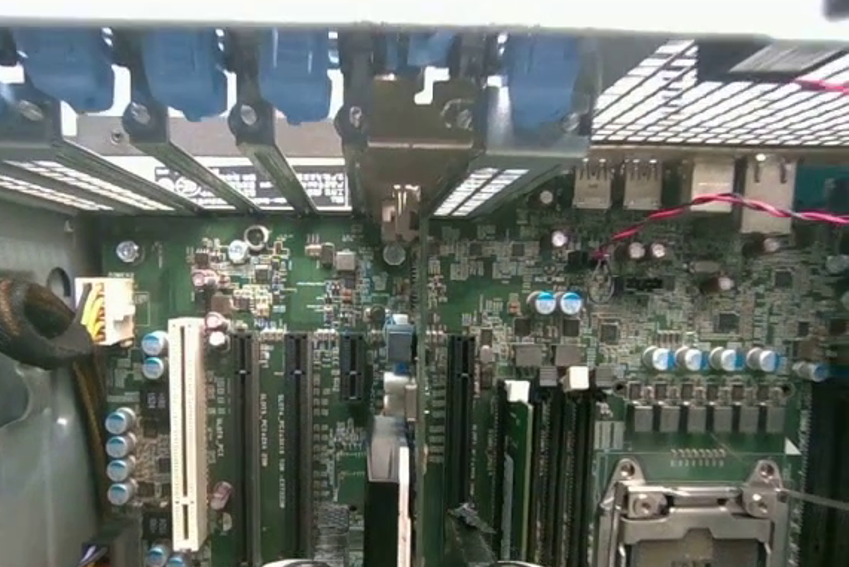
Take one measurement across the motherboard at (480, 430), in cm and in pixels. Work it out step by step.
Physical span ~ 26.9 cm
Opposite edges: (116, 469), (810, 396)
Apparent span = sqrt((810 - 116)**2 + (469 - 396)**2) = 698 px
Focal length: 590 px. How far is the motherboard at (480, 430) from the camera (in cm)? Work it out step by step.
Depth = focal length * physical span / apparent span = 590 * 26.9 / 698 = 22.7 cm
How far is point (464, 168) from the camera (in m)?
0.125
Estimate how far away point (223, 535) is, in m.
0.229
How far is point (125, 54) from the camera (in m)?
0.103
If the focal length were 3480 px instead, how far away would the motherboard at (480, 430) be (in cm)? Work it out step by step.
Depth = focal length * physical span / apparent span = 3480 * 26.9 / 698 = 134.1 cm
